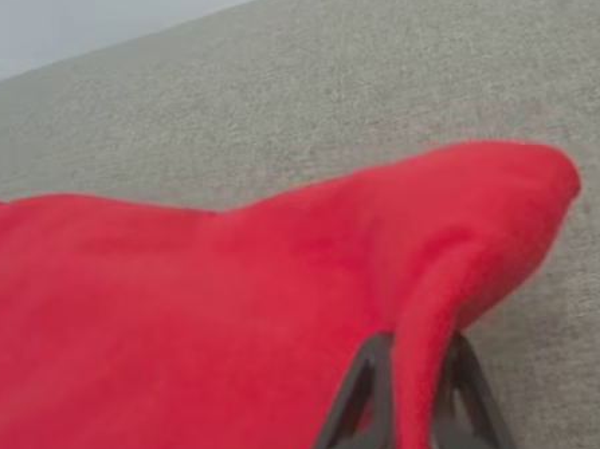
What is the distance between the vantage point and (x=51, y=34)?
1.989 feet

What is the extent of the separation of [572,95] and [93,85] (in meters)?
0.229

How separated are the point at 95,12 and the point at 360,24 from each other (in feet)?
1.178

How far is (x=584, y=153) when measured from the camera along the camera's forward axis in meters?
0.176

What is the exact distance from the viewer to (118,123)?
0.291m

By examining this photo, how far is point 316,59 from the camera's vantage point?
27.8 centimetres

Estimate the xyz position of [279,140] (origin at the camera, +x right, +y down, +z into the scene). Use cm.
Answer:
(-0.6, -2.8, 23.6)

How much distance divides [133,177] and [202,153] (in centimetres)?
2.6

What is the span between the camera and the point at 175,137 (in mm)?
263

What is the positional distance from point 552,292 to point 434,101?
9.5 cm

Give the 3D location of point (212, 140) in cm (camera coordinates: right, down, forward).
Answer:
(-2.9, -2.9, 25.1)

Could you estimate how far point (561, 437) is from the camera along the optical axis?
0.122 m

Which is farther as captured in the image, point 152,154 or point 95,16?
point 95,16

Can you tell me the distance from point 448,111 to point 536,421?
0.117 metres

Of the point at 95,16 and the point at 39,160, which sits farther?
the point at 95,16

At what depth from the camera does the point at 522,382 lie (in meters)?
0.134

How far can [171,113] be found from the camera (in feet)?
0.925

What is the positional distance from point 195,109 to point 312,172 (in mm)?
81

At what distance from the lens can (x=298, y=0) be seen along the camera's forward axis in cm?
35.2

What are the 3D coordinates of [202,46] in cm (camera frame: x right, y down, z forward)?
(-4.3, -8.1, 33.8)

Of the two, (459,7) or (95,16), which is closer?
(459,7)
